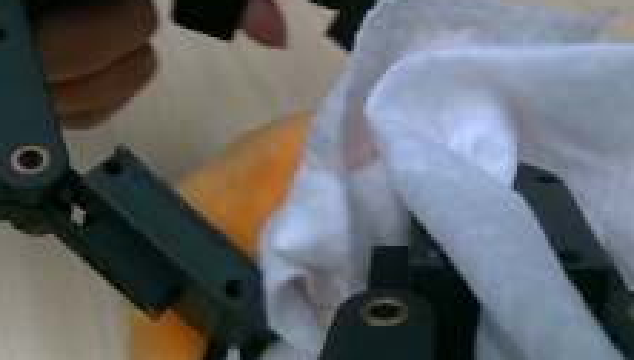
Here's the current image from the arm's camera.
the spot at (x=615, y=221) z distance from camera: 4.3 inches
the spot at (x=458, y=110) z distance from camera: 4.4 inches
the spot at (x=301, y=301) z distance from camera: 4.0 inches
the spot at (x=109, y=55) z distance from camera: 6.9 inches
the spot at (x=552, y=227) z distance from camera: 3.3 inches
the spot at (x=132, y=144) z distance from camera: 10.7 inches
